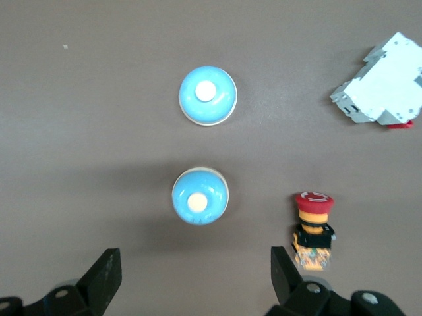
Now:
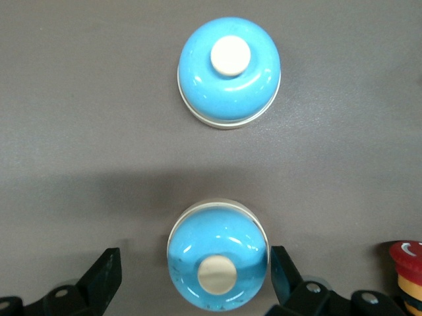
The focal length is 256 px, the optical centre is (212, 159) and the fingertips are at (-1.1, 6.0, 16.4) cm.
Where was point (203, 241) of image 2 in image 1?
[190, 186]
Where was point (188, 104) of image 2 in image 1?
[185, 112]
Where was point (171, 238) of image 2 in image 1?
[174, 187]
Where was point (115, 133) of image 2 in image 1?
[142, 128]
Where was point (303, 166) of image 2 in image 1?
[251, 148]
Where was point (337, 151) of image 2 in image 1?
[271, 140]
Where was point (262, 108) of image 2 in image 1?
[226, 115]
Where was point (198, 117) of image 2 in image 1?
[190, 120]
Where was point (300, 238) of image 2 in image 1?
[247, 191]
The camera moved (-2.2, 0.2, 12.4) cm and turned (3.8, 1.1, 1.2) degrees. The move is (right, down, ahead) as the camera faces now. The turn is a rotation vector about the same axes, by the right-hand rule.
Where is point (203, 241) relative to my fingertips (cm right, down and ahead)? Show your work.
In image 1: (190, 186)
Lens distortion: small
Without the rotation = (190, 186) rotated by (-3.8, -1.1, -1.2) degrees = (186, 204)
Disparity in y = 204 − 241 = -37 px
Pixels from centre = 204 − 159 = 45 px
Depth = (focal length × move down − pixels from centre × move ahead) / disparity = (256 × 0.2 − 45 × 12.4) / (-37) = (51.2 − 558) / (-37) = -506.8 / (-37) = 13.7 cm
Right of the camera = (x − centre x) × depth / focal length = (203 − 212) × 13.7 / 256 = -0.5 cm
Down from the camera = (y − centre y) × depth / focal length = (241 − 159) × 13.7 / 256 = 4.4 cm
Offset = (right, down, depth) − fingertips = (-0.5, 4.4, 13.7) − (-1.1, 6.0, 16.4) = (0.6, -1.6, -2.7) cm
Between the fingers? no
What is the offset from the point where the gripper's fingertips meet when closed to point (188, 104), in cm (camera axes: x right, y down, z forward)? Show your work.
In image 1: (185, 112)
Lens distortion: small
Without the rotation = (185, 112) rotated by (-3.8, -1.1, -1.2) degrees = (180, 130)
Disparity in y = 130 − 104 = 26 px
Pixels from centre = 130 − 159 = -29 px
Depth = (focal length × move down − pixels from centre × move ahead) / disparity = (256 × 0.2 − (-29) × 12.4) / 26 = (51.2 − (-359.6)) / 26 = 410.8 / 26 = 15.8 cm
Right of the camera = (x − centre x) × depth / focal length = (188 − 212) × 15.8 / 256 = -1.5 cm
Down from the camera = (y − centre y) × depth / focal length = (104 − 159) × 15.8 / 256 = -3.4 cm
Offset = (right, down, depth) − fingertips = (-1.5, -3.4, 15.8) − (-1.1, 6.0, 16.4) = (-0.4, -9.4, -0.6) cm
Between the fingers? no
